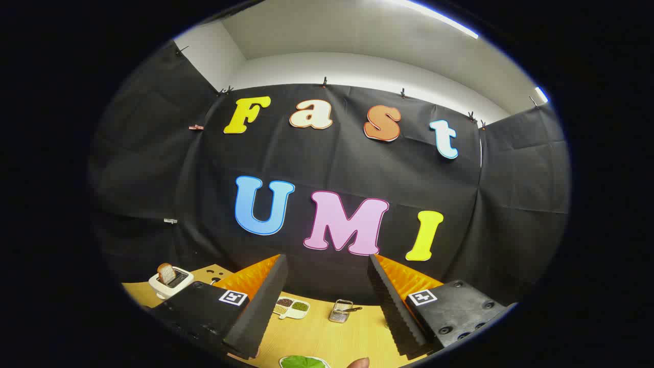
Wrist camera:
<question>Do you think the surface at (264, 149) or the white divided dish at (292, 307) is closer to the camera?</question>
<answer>The white divided dish at (292, 307)</answer>
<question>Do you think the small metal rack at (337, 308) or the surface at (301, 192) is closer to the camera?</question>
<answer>The small metal rack at (337, 308)</answer>
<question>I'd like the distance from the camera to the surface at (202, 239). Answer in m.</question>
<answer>0.78 m</answer>
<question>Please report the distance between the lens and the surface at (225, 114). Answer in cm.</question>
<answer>87 cm</answer>
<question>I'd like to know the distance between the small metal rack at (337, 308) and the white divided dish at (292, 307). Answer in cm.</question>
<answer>20 cm</answer>
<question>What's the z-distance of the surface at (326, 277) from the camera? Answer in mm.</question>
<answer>685 mm</answer>
